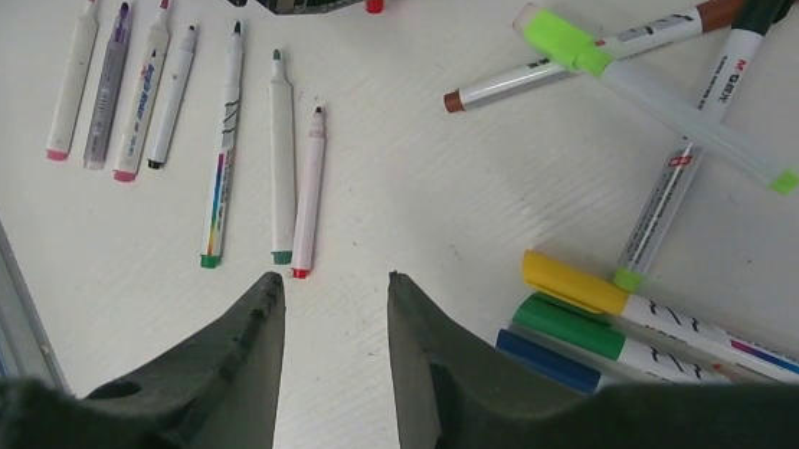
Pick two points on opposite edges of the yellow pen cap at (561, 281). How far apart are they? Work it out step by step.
Actual size: about 4.0 cm
Opposite edges: (523, 265), (622, 307)
Size in pixels = sqrt((622 - 523)^2 + (307 - 265)^2) = 108 px
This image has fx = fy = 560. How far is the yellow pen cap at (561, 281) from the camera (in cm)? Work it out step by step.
Distance = focal length * actual size / size in pixels = 560 * 4.0 / 108 = 20.7 cm
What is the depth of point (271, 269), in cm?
29.7
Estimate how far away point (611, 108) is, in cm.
22.5
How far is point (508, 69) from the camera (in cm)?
24.3
